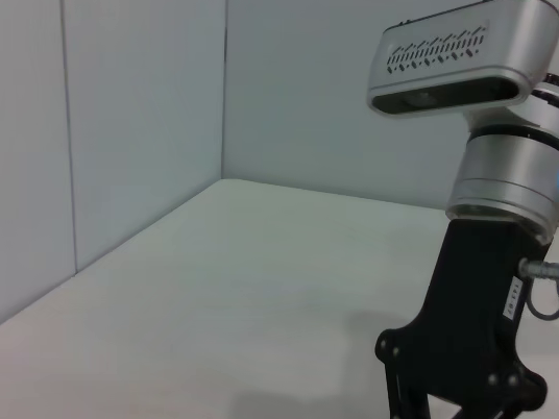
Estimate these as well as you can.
Operator: How far from the point at (226, 139) is the point at (315, 248)?
Options: 29.9 centimetres | 14.7 centimetres | 7.2 centimetres | 3.6 centimetres
Robot: 29.9 centimetres
Operator: Who's farther from the camera here, the point at (77, 326) or the point at (536, 389)?
Options: the point at (77, 326) | the point at (536, 389)
Robot: the point at (77, 326)
Operator: What's the z-distance of the point at (307, 360) from the camera?
Options: 111.5 centimetres | 54.2 centimetres | 26.4 centimetres
Robot: 54.2 centimetres
Operator: How far does the point at (120, 11) lie from the point of view of this shot?
Options: 65.4 centimetres | 112.6 centimetres | 194.1 centimetres
Robot: 65.4 centimetres
Operator: please estimate depth for the point at (315, 248)
Options: 161.7 centimetres | 75.9 centimetres
Robot: 75.9 centimetres
Operator: Straight-line distance, the point at (77, 326) to the point at (538, 346)?
Options: 106.1 centimetres | 66.4 centimetres | 169.4 centimetres | 41.6 centimetres
Robot: 41.6 centimetres
Operator: Need to know if the point at (226, 139) is further from the camera than the point at (538, 346).
Options: No | Yes
Robot: Yes
